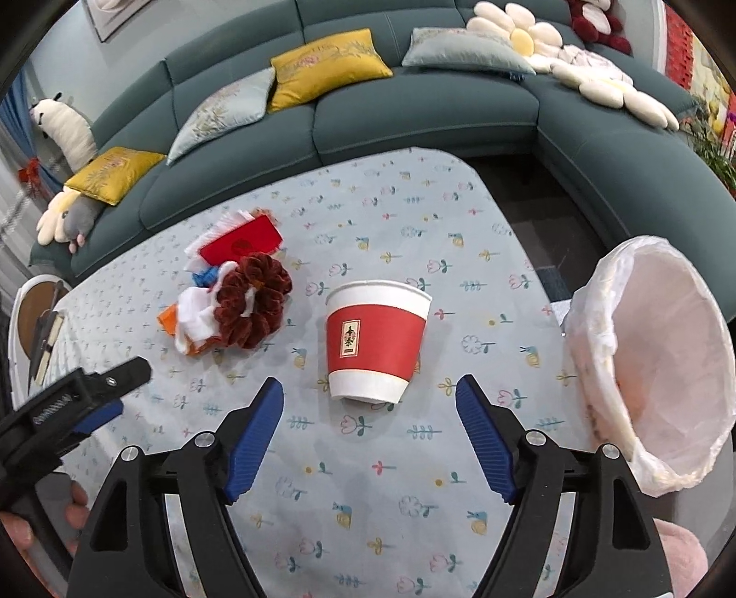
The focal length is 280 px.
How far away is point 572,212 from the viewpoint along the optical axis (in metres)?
0.81

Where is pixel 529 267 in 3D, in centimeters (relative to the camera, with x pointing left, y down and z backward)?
(-15.4, -4.0, -24.3)

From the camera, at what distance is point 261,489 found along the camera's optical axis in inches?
7.39

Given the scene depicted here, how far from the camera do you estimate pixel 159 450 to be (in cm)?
21.6

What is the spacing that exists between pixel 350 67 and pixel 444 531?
1.08 meters

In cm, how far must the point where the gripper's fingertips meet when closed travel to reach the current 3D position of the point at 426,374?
9.7

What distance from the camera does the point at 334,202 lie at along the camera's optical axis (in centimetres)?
34.8

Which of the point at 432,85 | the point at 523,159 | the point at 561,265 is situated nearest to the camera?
the point at 432,85

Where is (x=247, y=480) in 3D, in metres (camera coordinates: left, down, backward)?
(0.036, 0.050, -0.067)

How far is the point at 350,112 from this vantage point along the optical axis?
0.66 meters

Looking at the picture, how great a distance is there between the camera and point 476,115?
0.63 m

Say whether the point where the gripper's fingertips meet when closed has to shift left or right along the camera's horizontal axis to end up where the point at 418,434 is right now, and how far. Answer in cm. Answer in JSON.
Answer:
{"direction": "right", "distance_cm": 3.4}

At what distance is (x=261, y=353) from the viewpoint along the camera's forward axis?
0.836ft

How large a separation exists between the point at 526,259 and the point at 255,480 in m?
0.32

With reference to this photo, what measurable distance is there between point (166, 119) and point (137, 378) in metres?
1.53

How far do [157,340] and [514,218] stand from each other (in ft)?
3.32

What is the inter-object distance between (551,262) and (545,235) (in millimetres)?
119

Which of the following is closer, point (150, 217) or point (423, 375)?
point (423, 375)

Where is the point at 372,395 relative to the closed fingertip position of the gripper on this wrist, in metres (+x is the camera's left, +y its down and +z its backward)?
(-0.001, 0.020, -0.053)

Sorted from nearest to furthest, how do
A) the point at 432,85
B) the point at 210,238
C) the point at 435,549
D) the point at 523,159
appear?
1. the point at 435,549
2. the point at 210,238
3. the point at 432,85
4. the point at 523,159

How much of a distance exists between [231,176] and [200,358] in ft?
2.22

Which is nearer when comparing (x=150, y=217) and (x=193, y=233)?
(x=193, y=233)

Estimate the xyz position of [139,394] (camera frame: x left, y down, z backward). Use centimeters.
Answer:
(29.0, 10.7, -25.9)

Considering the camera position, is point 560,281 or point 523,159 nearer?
point 560,281

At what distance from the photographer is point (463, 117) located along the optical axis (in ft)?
2.10

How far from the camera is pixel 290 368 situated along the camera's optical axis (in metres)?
0.24

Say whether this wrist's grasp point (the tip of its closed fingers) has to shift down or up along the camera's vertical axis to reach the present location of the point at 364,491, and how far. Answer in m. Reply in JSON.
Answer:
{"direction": "down", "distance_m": 0.096}
